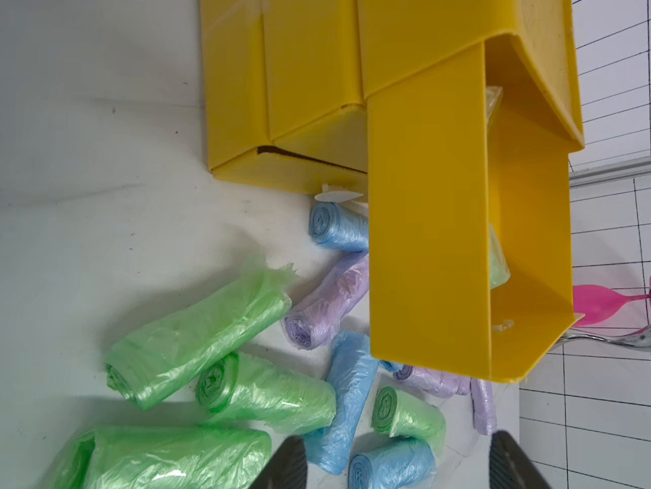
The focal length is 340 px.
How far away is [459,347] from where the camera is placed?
12.3 cm

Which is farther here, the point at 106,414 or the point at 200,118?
the point at 200,118

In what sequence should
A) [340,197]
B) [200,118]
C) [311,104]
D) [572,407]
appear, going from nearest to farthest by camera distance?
[311,104], [200,118], [340,197], [572,407]

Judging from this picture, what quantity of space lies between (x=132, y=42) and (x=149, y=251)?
0.414ft

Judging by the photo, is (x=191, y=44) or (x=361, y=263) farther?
(x=361, y=263)

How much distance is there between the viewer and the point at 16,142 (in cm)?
20.7

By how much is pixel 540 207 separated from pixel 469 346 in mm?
194

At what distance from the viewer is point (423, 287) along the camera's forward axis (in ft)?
0.45

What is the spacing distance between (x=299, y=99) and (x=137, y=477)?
0.20 metres

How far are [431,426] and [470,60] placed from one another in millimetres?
375

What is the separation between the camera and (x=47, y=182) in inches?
8.41

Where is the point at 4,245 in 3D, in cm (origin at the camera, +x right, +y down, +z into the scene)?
(-15.3, 0.1, 20.0)

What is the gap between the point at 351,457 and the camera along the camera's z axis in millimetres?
341

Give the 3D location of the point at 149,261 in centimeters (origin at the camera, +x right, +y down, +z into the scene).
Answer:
(-10.8, 1.0, 24.1)

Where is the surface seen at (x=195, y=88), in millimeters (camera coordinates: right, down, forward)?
(-91, -106, 274)

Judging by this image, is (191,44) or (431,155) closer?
(431,155)

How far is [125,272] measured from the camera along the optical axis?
0.761ft

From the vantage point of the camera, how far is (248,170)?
9.85 inches

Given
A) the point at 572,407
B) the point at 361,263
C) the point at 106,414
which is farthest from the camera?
the point at 572,407

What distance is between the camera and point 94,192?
226 mm

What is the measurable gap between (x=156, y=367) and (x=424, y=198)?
16.9 cm

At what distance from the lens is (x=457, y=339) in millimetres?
124

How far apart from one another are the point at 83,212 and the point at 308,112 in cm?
13.9
